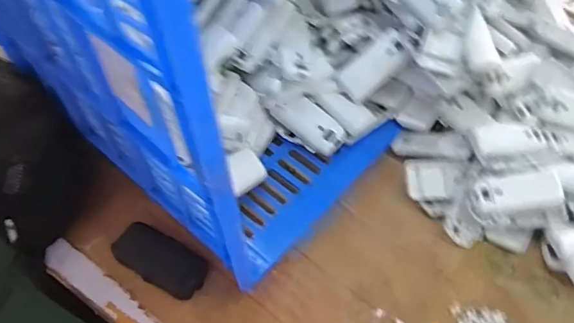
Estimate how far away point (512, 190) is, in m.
0.56
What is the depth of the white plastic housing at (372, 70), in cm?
61.4
